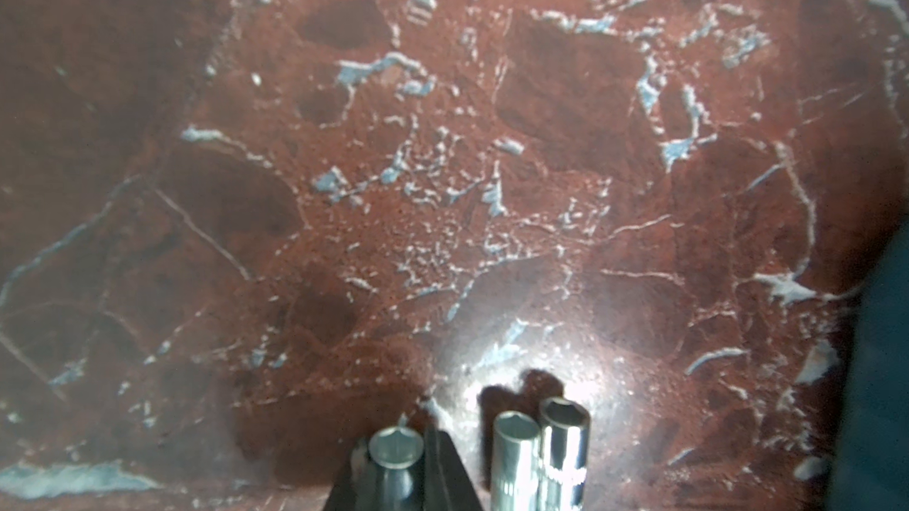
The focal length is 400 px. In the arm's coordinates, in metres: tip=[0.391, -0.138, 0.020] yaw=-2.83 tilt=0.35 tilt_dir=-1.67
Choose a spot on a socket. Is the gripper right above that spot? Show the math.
Socket: at (395, 496)
Going straight down, the gripper lands at: (400, 448)
Error right in the picture ≈ -0.002 m
Error up in the picture ≈ -0.004 m
Picture right, in the arm's axes = (cos(yaw), sin(yaw)) = (cos(-2.83), sin(-2.83)) = (-0.952, -0.307)
Picture up, in the arm's axes = (-sin(yaw), cos(yaw)) = (0.307, -0.952)
Move = error right * picture right + error up * picture up = -0.002 * (-0.952, -0.307) + (-0.004) * (0.307, -0.952) = (0.001, 0.004) m
Target = tip + move = (0.391, -0.138) + (0.001, 0.004) = (0.392, -0.134) m
Length of the move = sqrt(0.001^2 + 0.004^2) = 0.004 m
Lined up (within 0.02 m)? 0.004 < 0.02, so yes
